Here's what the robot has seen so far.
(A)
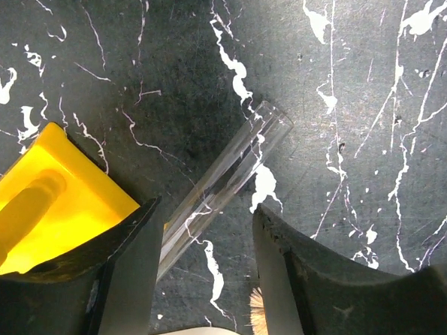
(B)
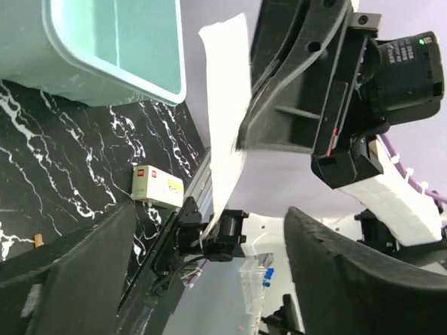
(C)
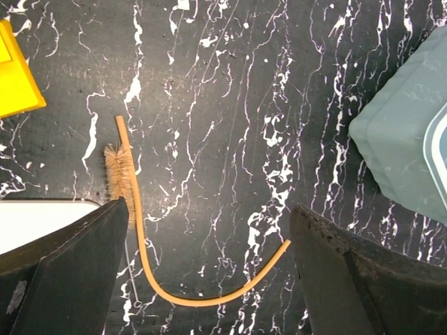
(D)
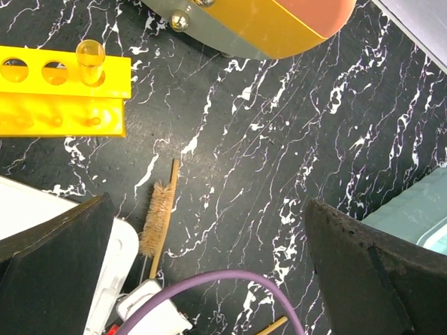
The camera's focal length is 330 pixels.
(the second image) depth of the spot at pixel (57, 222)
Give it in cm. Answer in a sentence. The spot at pixel (57, 222) has a depth from the camera of 39.9 centimeters.
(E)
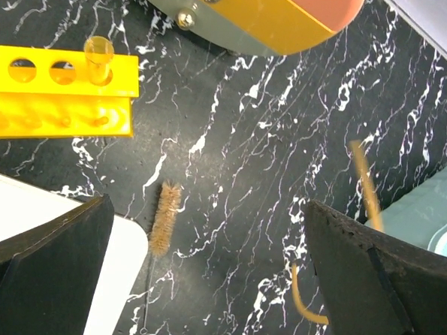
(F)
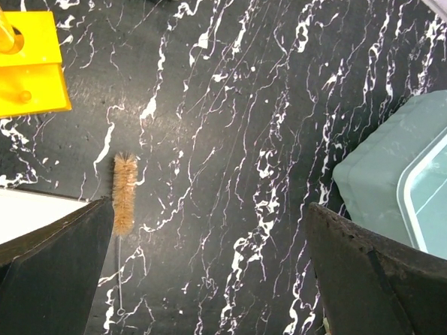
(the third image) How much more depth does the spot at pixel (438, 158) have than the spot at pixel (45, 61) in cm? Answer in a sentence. Measured from the camera, the spot at pixel (438, 158) sits behind the spot at pixel (45, 61) by 6.5 centimeters.
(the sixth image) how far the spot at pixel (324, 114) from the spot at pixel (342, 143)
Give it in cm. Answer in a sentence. Going straight from the spot at pixel (324, 114) to the spot at pixel (342, 143) covers 6.4 centimeters.
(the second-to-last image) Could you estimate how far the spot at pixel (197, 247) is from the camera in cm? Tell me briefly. The depth of the spot at pixel (197, 247) is 44.1 centimeters.
